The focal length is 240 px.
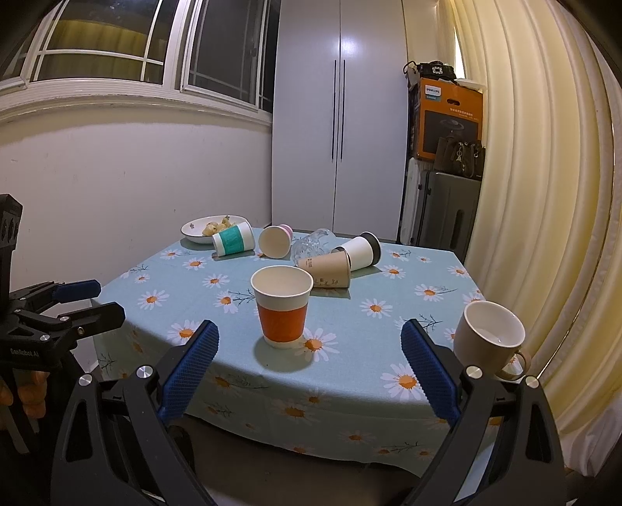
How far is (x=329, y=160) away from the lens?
5.405 feet

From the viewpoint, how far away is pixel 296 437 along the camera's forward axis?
0.31 meters

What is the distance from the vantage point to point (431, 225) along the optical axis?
3.868 feet

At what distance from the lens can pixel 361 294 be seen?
0.42 meters

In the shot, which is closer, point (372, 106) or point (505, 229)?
point (505, 229)

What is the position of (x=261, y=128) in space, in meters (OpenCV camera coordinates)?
(-0.340, -0.955, 1.547)

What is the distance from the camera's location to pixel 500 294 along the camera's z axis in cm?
91.7

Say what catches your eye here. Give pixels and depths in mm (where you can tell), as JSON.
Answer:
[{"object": "glass", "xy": [313, 242]}, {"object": "teal-sleeved cup", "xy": [233, 238], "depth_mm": 538}, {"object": "daisy tablecloth", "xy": [389, 350], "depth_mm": 296}, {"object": "orange-sleeved paper cup", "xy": [282, 306], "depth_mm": 261}, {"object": "brown paper cup", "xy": [325, 269], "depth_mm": 411}, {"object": "beige mug", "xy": [489, 337]}]

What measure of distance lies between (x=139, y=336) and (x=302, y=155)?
165.7 centimetres

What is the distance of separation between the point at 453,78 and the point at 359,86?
2.250ft

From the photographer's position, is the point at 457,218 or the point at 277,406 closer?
the point at 277,406

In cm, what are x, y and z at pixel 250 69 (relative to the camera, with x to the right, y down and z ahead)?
(-40.1, -131.2, 124.4)

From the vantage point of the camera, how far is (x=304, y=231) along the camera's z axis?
1921 millimetres

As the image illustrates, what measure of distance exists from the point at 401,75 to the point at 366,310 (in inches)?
68.50

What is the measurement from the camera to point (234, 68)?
1.09 metres

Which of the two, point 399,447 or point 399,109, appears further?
point 399,109

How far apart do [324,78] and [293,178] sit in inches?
32.77

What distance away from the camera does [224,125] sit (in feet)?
3.71
